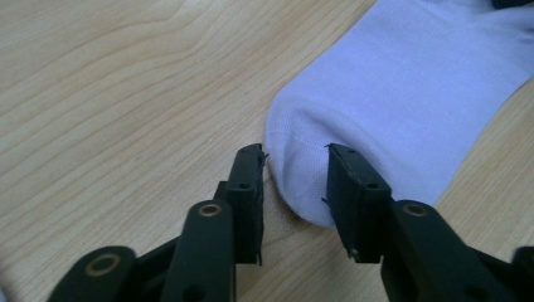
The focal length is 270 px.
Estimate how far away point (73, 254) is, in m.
0.103
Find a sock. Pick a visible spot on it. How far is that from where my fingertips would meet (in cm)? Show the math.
Where the fingertips would meet: at (290, 169), depth ≈ 11.4 cm
Sock: at (399, 96), depth ≈ 13.2 cm
Ahead = object depth - fingertip depth = 13.2 - 11.4 = 1.8 cm
Right of the fingertips ≈ 5.5 cm
Down from the fingertips ≈ -3.4 cm
Distance = √(ahead² + right² + down²) = √(1.8² + 5.5² + (-3.4)²) = 6.7 cm
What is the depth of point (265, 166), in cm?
10.1
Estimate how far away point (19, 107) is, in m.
0.125
